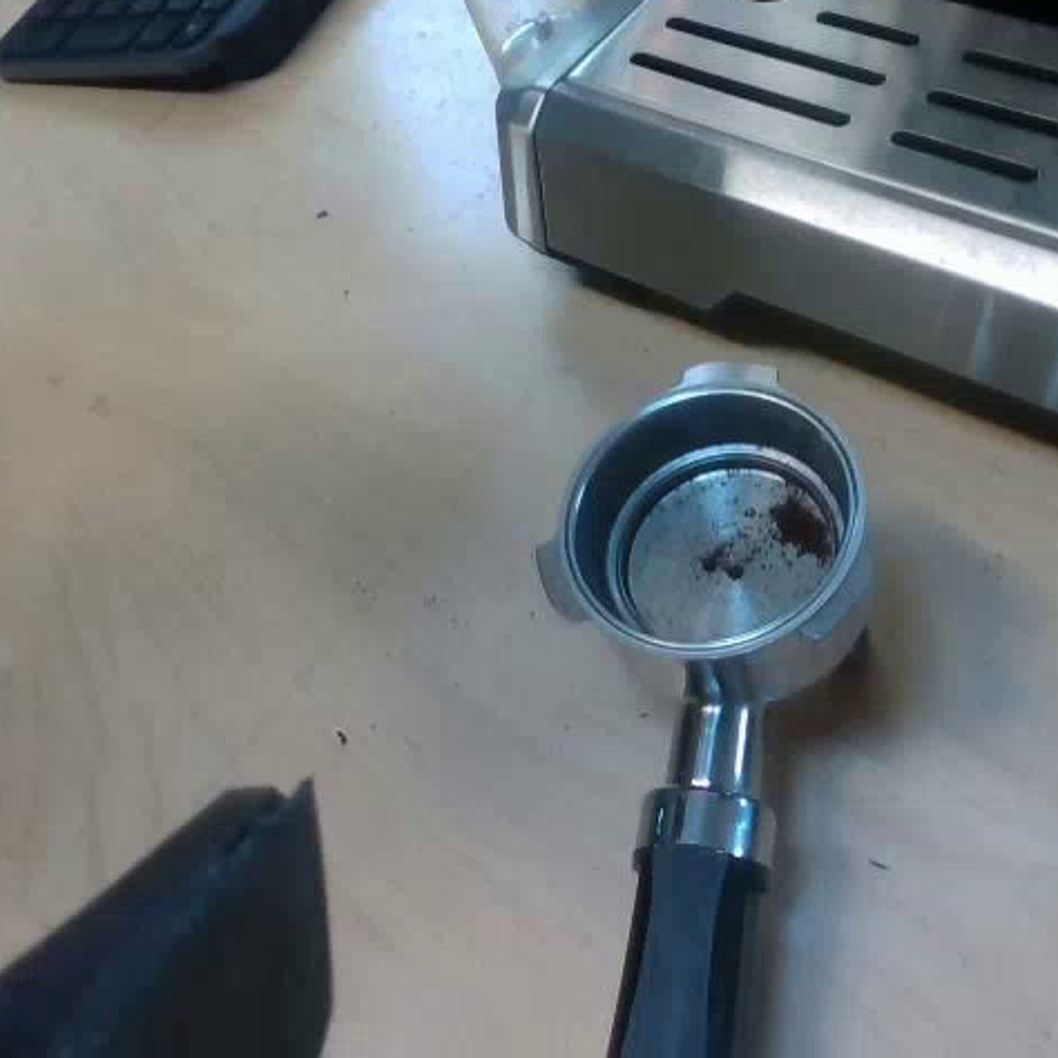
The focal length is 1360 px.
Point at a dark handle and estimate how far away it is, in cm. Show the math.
Pixel: (695, 907)
Edges: (627, 948), (751, 966)
Size in pixels = √((751 - 627)² + (966 - 948)²) = 125 px
True size ≈ 2.3 cm
Distance from the camera = focal length × true size / size in pixels = 1360 × 2.3 / 125 = 25.0 cm
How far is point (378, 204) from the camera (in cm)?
43.5
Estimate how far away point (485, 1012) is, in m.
0.278
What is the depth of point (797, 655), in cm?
24.9
